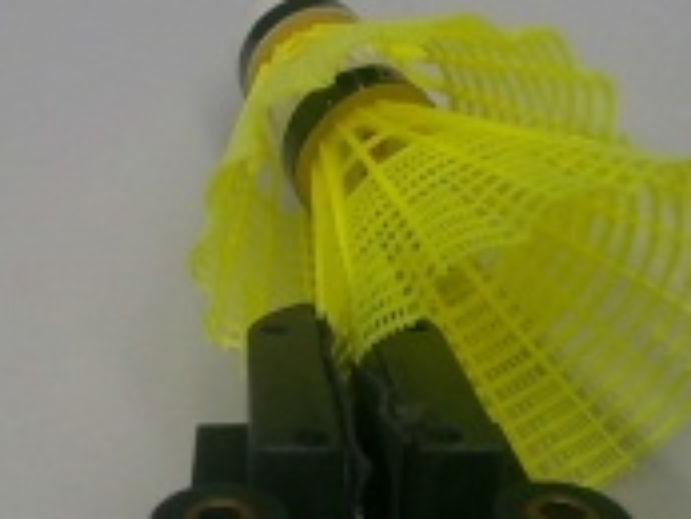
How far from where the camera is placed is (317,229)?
118 millimetres

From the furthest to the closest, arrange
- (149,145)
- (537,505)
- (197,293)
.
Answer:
(149,145)
(197,293)
(537,505)

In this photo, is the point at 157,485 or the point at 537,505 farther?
the point at 157,485

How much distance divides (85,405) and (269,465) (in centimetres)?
8.1

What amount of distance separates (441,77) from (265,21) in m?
0.039

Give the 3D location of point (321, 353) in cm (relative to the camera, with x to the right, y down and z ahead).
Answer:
(-0.3, 1.0, 9.4)

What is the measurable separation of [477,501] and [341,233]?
4.7cm

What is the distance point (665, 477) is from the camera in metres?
0.135

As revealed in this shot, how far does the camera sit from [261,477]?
0.245ft

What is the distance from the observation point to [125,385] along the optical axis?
0.148 meters

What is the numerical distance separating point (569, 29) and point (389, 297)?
113 millimetres

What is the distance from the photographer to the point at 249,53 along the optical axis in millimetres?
165

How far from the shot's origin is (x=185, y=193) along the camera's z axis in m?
0.172

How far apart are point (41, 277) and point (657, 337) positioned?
0.108 meters

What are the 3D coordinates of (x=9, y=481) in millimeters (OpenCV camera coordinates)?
(-56, 37, 138)

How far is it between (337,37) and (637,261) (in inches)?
2.21

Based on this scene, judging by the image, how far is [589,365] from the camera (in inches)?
5.17

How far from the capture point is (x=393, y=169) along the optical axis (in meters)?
0.115

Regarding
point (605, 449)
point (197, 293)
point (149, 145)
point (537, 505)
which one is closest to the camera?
point (537, 505)

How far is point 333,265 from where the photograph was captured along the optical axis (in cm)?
11.5

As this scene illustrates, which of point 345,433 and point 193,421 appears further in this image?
point 193,421

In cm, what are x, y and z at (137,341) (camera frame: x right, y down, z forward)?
(-3.7, 1.5, 15.3)

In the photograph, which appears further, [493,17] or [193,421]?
[493,17]
